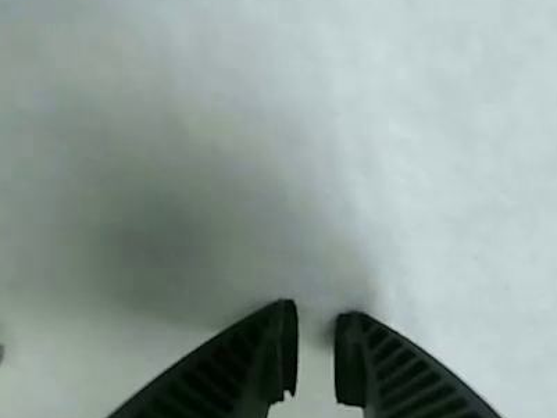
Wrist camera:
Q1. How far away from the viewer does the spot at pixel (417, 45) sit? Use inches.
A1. That's 3.6 inches.

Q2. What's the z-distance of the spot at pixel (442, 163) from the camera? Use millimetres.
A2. About 100 millimetres from the camera.

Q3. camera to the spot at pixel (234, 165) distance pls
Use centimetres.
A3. Estimated at 10.6 centimetres.

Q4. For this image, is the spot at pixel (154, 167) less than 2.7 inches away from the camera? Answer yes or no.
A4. No.

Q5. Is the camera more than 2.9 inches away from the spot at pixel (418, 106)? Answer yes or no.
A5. Yes.

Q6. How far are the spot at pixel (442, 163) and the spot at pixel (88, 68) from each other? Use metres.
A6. Best guess: 0.057 metres.

